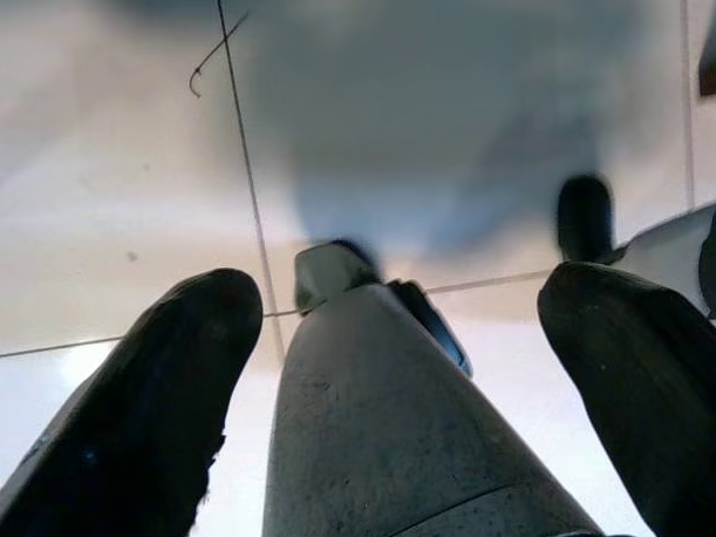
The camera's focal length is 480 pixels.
Does the gap between the lens and the spot at pixel (190,56) exceed 20 cm?
Yes
Distance of the spot at pixel (305,196) from the lens in cm? Leave out the unit.
58.0
How far is the spot at pixel (95,219) from where the picture was taken in cm? Leave out the unit.
56.3
If you measured from the camera, how much farther would the spot at pixel (188,66) be than the spot at pixel (627,280) in cm? Leave out the unit.
45.7
